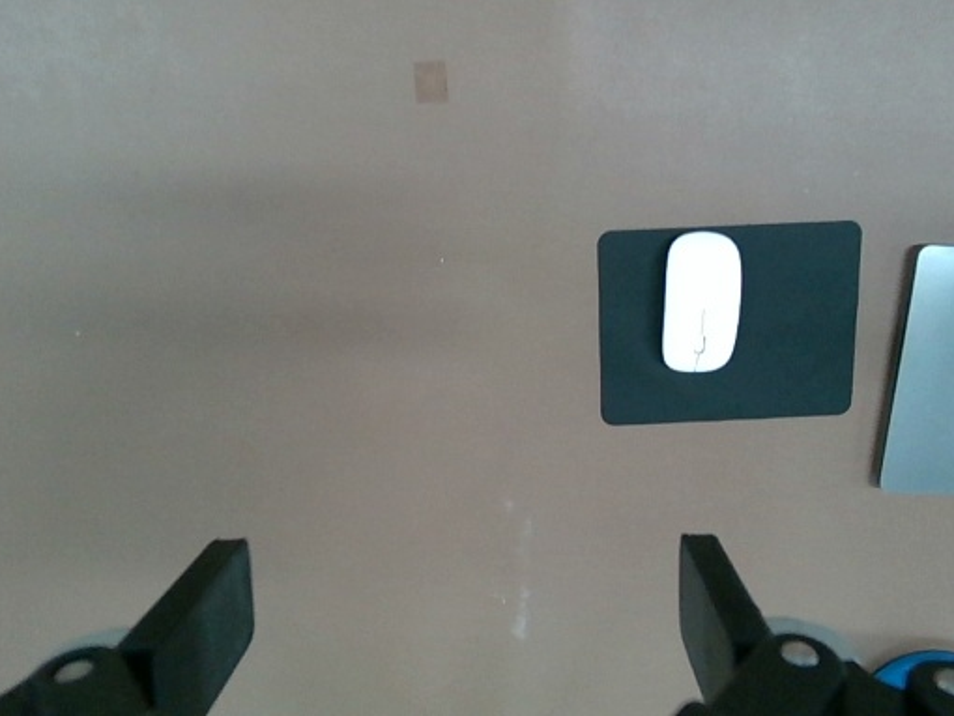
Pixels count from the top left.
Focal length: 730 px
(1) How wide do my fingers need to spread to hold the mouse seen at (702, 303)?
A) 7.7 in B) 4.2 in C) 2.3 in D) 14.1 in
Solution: C) 2.3 in
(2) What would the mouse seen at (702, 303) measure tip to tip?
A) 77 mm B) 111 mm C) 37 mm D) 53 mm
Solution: B) 111 mm
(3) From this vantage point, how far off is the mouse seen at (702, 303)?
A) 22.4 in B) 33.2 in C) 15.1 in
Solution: A) 22.4 in
